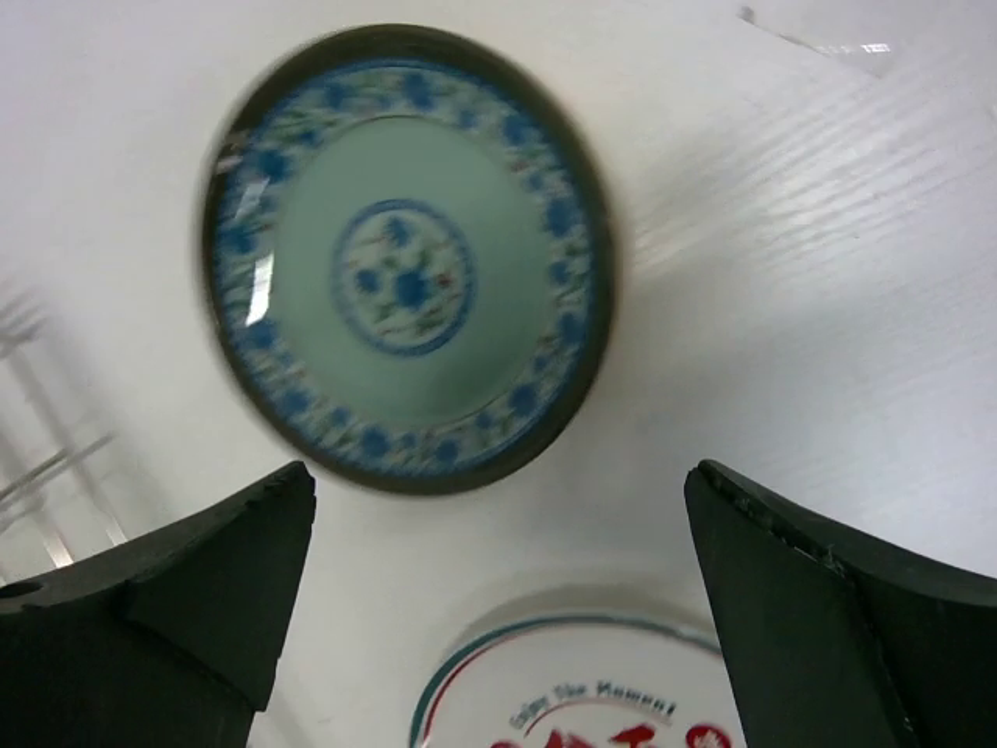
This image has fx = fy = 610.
Question: The gripper must shift which way to line up with the blue-patterned plate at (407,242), left or right?
Answer: Pretty sure it's left.

Question: Measured only along the gripper's pointing direction, how far away from the fingertips is the blue-patterned plate?
Answer: That'd be 3.6 in.

